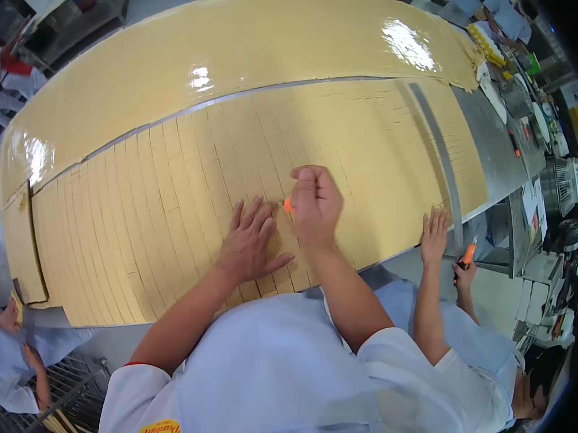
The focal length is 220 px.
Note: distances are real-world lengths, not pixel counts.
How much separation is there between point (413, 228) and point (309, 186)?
394mm

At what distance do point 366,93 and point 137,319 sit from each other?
0.865m

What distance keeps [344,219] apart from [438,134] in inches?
14.08

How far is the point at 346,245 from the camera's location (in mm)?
504

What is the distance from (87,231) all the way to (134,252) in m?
0.187

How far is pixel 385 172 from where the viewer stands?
1.732 feet

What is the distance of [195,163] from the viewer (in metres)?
0.469

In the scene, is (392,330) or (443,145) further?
(443,145)

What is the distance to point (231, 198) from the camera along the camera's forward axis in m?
0.474

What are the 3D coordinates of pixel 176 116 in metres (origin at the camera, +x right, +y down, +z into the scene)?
(-0.275, -0.253, 0.467)

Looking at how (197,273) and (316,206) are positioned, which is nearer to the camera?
(316,206)

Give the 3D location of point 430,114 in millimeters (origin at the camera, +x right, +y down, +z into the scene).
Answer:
(393, -275, 472)

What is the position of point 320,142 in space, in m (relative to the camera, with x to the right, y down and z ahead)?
(0.077, -0.175, 0.507)

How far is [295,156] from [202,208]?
24.1cm

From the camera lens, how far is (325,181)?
31.6 cm

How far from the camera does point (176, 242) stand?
45.2 cm

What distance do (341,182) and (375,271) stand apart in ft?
1.310

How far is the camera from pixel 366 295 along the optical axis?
0.343 m

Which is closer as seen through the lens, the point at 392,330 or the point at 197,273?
the point at 392,330

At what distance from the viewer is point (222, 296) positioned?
36.9 centimetres

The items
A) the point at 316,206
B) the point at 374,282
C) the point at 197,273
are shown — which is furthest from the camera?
the point at 374,282

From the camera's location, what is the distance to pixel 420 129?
21.55 inches

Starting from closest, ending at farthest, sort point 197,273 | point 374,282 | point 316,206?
point 316,206, point 197,273, point 374,282
